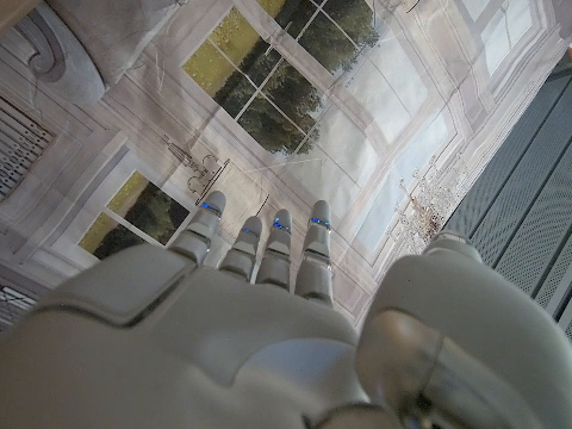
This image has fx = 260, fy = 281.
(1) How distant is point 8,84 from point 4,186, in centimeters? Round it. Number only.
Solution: 15
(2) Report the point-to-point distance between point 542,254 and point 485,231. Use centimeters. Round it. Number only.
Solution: 29
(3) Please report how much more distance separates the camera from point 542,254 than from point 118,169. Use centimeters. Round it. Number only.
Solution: 68
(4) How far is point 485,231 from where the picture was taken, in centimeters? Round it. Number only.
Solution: 145
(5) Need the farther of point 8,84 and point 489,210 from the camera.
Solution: point 489,210
